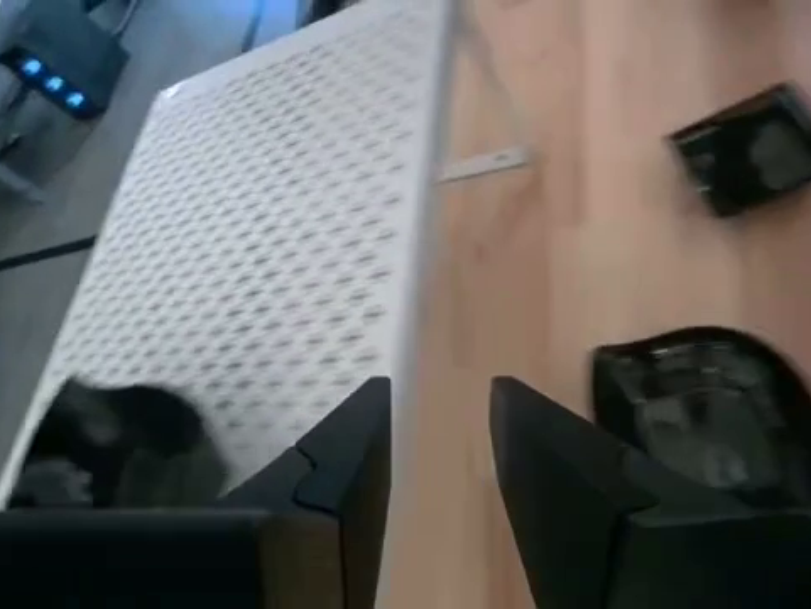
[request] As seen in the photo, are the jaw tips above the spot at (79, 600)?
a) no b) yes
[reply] b)
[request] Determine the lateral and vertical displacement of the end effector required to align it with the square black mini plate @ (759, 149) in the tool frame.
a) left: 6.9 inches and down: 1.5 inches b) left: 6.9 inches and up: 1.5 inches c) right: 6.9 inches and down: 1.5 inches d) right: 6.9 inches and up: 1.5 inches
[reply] d)
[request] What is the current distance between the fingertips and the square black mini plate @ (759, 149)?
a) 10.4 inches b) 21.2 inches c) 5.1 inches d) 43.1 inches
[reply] a)
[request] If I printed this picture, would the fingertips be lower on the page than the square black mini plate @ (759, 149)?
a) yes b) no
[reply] a)
